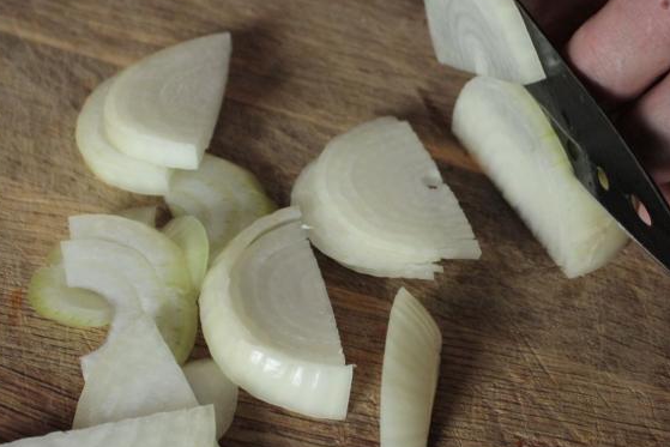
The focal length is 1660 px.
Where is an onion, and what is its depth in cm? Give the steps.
Location: (276, 320)
Endpoints: (243, 230), (315, 417)
Size in the image = √((315 - 243)² + (417 - 230)²) = 200 px
Real size ≈ 5.8 cm
Depth = focal length × real size / size in the image = 1660 × 5.8 / 200 = 48.1 cm
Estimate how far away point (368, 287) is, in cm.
51.5
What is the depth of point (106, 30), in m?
0.568
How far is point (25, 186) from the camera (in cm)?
52.2
